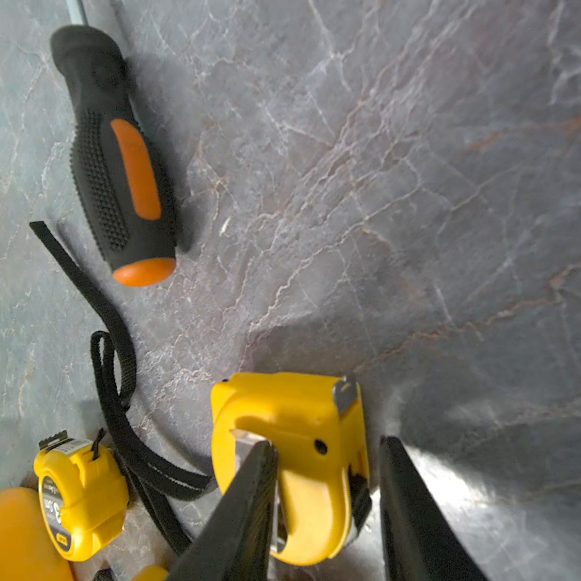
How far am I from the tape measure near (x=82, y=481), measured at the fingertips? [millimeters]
166 millimetres
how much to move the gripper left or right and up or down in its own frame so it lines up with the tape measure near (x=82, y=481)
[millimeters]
134 millimetres left; 83 millimetres down
